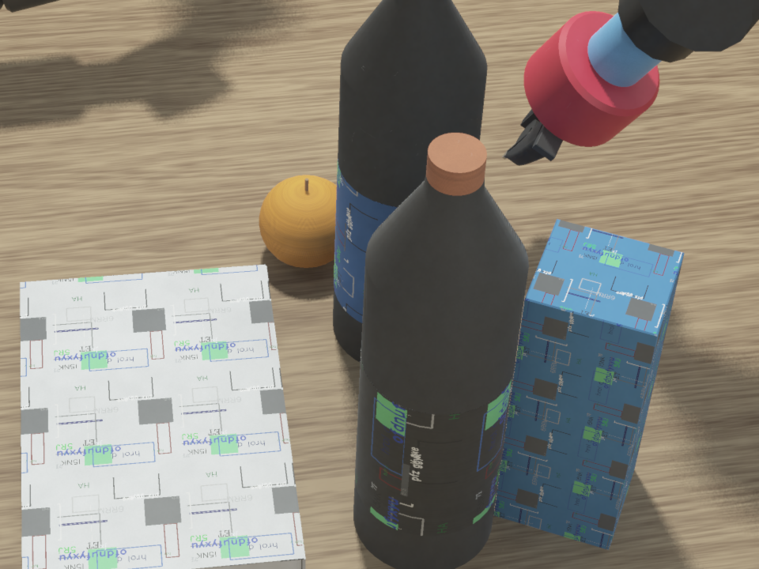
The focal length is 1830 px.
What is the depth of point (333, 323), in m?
1.257
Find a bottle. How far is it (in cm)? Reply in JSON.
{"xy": [437, 364], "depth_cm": 98.0}
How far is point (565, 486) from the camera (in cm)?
111.0
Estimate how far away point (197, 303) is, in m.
1.240
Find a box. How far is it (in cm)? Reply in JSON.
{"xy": [584, 381], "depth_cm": 103.9}
